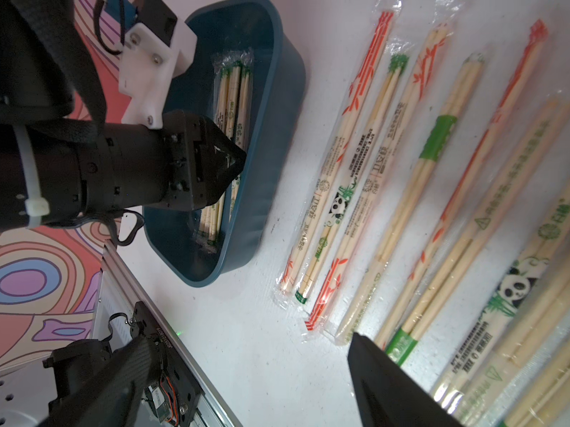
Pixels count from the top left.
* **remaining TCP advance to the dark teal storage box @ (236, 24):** 211mm
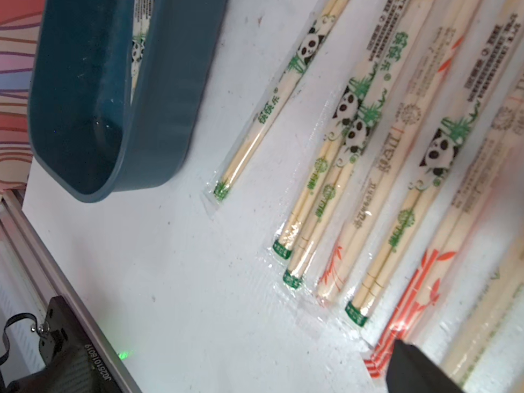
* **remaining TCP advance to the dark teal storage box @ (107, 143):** 244mm
